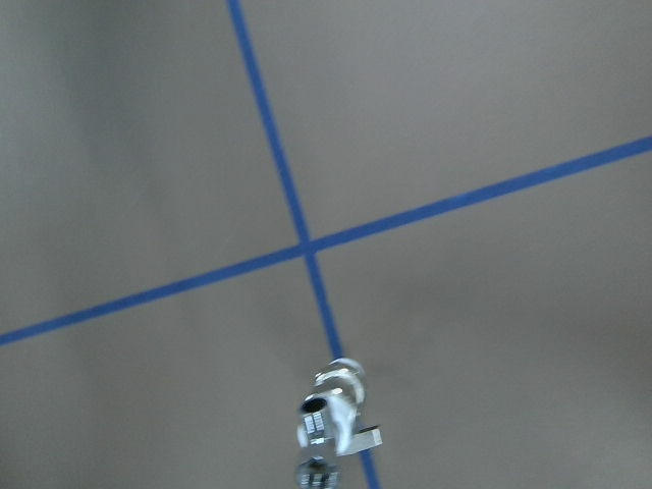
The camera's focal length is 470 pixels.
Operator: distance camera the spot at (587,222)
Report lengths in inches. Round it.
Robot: 14 inches.
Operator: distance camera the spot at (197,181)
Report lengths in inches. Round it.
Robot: 16 inches.
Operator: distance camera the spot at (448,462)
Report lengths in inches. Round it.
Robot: 15 inches.
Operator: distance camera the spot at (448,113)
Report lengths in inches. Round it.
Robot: 14 inches.
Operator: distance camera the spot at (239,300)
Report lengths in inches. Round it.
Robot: 16 inches.
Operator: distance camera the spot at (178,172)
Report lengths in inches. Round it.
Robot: 16 inches.
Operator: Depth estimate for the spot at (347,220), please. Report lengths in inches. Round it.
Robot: 15 inches.
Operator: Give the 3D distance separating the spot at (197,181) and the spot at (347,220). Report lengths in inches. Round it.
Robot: 5 inches.
